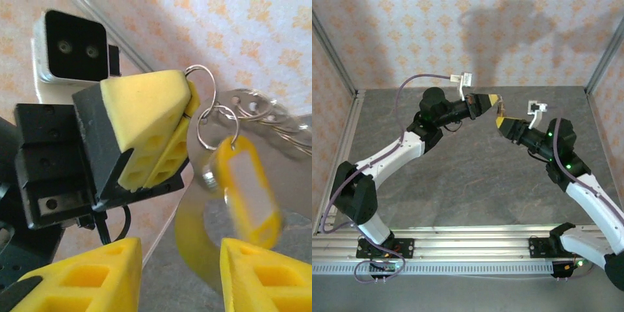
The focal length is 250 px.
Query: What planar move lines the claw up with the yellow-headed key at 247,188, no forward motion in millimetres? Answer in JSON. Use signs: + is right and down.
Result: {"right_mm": 26, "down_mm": -16}
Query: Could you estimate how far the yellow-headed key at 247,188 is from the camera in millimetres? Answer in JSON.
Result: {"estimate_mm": 101}
